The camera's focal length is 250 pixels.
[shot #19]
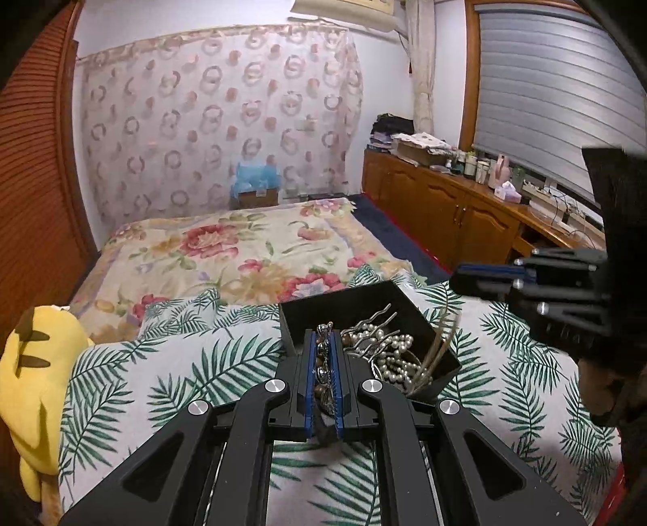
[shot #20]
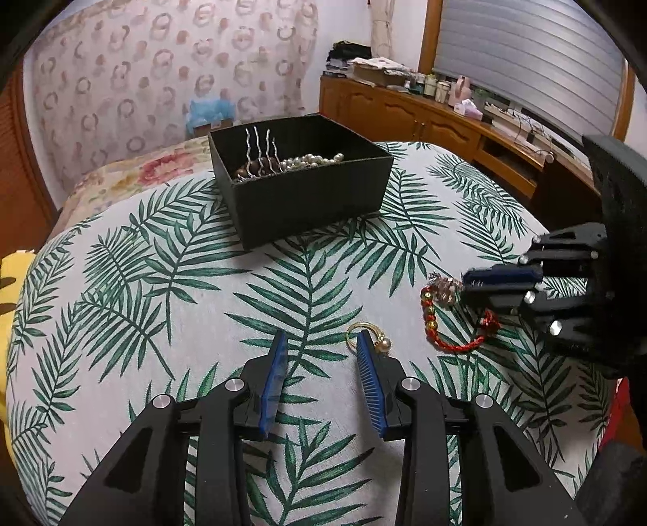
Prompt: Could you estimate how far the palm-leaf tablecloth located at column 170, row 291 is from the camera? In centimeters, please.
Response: 14.8

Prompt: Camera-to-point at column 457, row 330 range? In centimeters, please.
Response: 14.6

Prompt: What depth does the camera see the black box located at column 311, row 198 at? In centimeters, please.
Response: 16.9

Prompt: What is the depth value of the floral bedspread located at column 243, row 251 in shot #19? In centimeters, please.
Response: 93.7

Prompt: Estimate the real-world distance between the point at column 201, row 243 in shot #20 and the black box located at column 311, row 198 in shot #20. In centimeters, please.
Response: 9.2

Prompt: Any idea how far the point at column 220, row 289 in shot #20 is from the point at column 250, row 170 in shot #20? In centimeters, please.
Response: 10.9

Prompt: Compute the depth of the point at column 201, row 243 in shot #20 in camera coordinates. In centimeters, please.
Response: 17.7

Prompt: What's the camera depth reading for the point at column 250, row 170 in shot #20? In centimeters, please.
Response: 19.6

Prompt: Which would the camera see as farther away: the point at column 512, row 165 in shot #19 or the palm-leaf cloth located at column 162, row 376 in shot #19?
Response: point at column 512, row 165 in shot #19

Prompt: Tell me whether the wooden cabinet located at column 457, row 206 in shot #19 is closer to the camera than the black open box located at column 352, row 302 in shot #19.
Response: nope

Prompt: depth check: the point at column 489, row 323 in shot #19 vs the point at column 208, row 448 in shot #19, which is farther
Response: point at column 489, row 323 in shot #19

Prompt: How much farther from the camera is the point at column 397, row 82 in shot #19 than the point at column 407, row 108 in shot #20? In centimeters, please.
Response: 48.7

